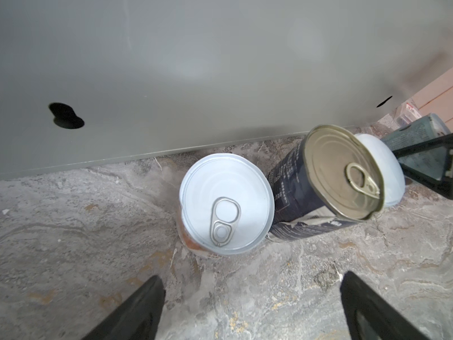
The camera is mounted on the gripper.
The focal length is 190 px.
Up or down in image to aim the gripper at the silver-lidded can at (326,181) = up
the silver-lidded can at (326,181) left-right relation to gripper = right
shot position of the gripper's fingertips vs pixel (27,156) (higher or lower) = lower
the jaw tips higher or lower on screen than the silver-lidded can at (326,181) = lower
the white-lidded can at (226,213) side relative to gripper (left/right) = left
